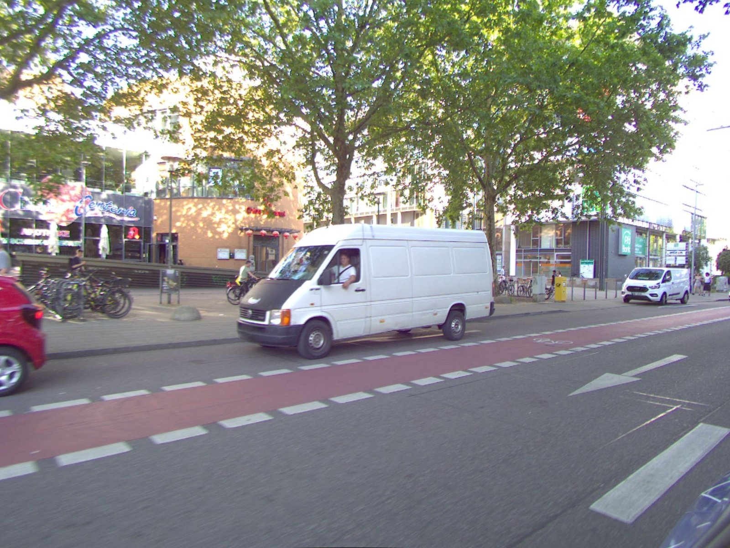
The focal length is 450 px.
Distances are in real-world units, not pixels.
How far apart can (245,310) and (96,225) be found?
33238 mm

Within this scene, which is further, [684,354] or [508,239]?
[508,239]

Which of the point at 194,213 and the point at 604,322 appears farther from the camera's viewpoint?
the point at 194,213

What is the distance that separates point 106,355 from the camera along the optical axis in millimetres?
7788

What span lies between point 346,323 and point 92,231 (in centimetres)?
3429

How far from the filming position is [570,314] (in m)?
17.3

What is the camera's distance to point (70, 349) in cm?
773

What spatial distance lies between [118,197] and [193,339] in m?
32.5

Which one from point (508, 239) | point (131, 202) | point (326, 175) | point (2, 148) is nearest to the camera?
point (2, 148)

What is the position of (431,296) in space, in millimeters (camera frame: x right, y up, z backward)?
(1467, -484, -10041)

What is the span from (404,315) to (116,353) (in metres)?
5.52

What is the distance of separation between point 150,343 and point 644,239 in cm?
5737

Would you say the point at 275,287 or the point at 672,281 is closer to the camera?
the point at 275,287

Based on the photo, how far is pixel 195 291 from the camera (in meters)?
22.0

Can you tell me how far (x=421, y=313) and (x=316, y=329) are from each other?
9.10 ft

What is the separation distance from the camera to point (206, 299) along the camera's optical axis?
1807 cm

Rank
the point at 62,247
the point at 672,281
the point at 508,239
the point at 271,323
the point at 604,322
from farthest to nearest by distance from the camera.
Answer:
the point at 508,239 > the point at 62,247 > the point at 672,281 > the point at 604,322 > the point at 271,323

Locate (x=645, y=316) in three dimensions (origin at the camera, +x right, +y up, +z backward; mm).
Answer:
(10284, -1487, -16952)

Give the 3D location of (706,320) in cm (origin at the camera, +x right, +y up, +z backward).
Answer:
(1125, -148, -1528)

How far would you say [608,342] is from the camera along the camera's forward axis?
404 inches

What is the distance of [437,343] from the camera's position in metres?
9.88

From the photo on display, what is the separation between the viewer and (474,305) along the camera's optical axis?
1110 centimetres

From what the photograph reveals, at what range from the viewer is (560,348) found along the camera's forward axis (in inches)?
368
